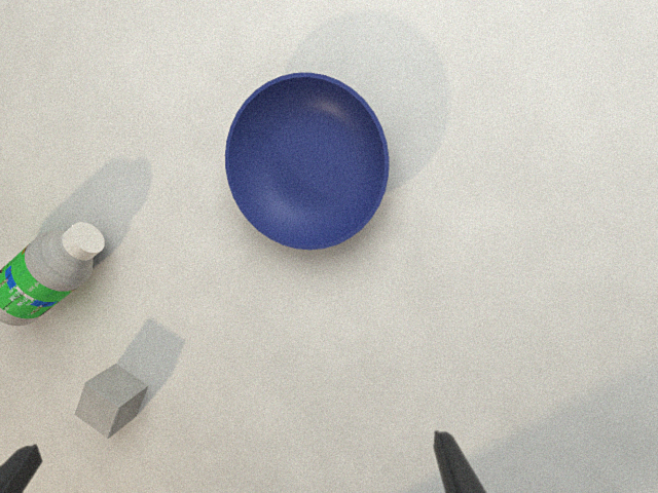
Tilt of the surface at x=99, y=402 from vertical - 90°
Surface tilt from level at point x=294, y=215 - 32°
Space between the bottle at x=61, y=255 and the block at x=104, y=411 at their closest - 3 inches
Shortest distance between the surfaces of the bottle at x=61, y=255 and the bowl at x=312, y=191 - 5 inches
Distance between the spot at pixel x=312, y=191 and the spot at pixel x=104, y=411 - 11 inches
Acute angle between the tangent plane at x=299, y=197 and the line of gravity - 88°
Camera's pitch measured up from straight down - 22°
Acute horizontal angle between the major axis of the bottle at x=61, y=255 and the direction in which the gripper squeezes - 32°
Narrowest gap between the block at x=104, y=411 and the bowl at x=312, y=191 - 8 inches
